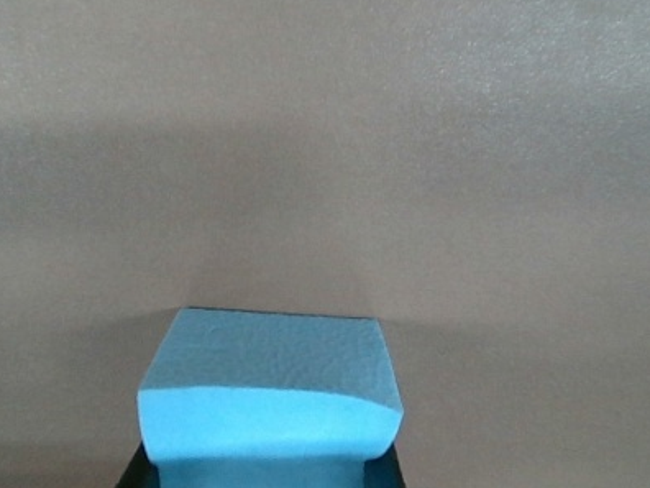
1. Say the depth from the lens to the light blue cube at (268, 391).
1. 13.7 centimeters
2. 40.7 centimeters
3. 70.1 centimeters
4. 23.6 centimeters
1
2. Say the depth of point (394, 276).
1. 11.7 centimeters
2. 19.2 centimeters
2
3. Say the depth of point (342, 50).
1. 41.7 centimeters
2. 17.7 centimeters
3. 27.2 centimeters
2
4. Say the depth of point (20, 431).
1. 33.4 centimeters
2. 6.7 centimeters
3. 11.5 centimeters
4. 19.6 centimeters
4
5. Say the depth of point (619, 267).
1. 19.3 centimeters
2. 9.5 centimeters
1
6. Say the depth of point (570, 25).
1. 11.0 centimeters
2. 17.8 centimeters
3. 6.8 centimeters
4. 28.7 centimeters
2
